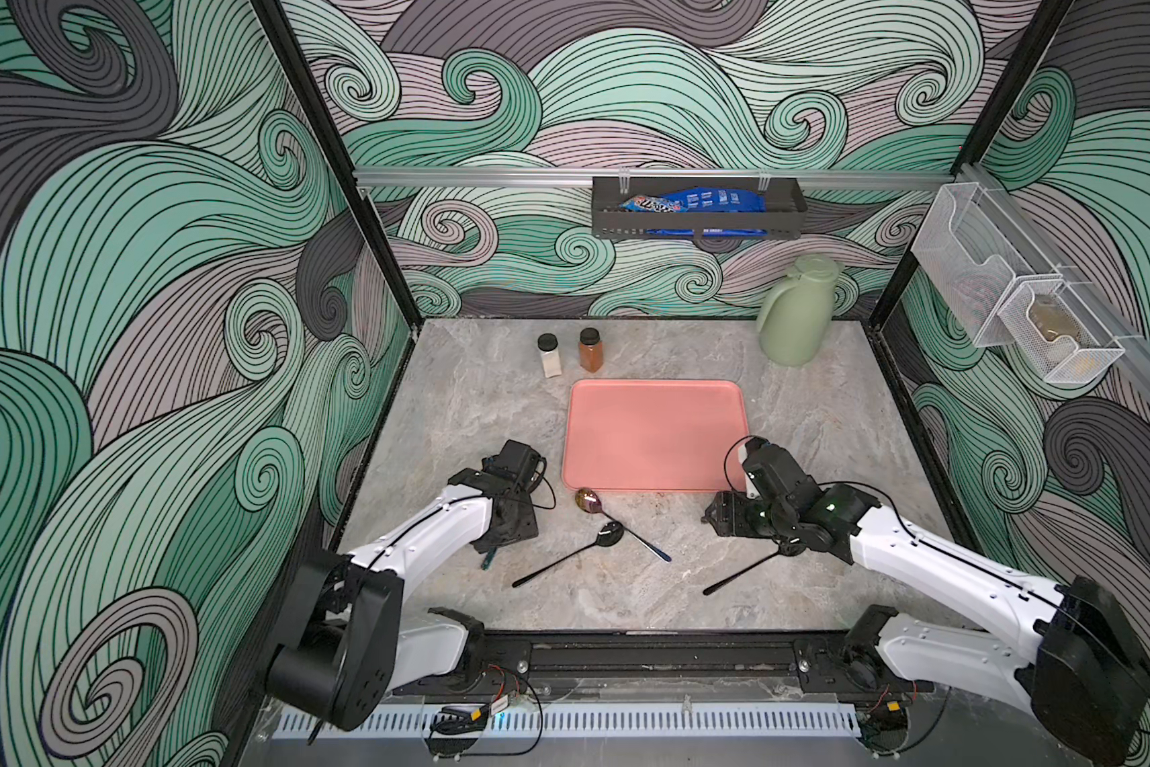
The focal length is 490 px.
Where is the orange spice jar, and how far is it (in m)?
(591, 347), 1.077 m
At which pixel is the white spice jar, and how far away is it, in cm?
(547, 342), 105.9 cm
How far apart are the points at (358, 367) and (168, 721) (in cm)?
60.3
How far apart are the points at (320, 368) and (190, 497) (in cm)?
31.7
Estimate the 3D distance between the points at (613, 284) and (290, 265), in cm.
65.0
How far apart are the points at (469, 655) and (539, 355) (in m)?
0.584
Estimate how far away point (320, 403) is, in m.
0.899
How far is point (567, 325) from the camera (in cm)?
123.4
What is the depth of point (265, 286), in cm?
76.6
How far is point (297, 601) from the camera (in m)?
0.425
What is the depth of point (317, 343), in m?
0.894
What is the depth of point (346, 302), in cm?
98.7
